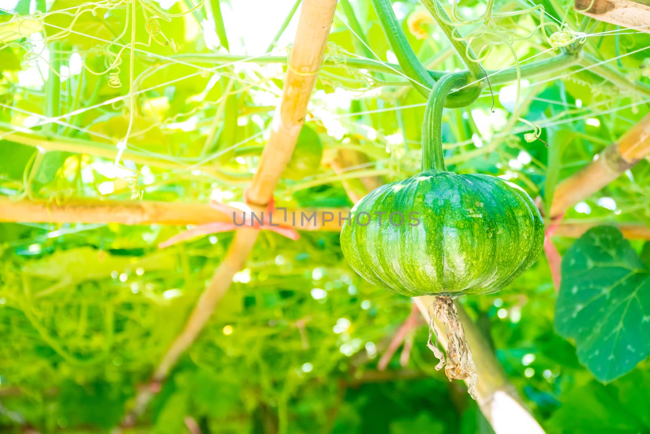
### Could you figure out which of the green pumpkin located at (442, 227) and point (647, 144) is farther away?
Point (647, 144).

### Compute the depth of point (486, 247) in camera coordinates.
672 mm.

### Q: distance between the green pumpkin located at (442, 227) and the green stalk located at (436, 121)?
83 mm.

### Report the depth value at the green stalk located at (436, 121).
677 mm.

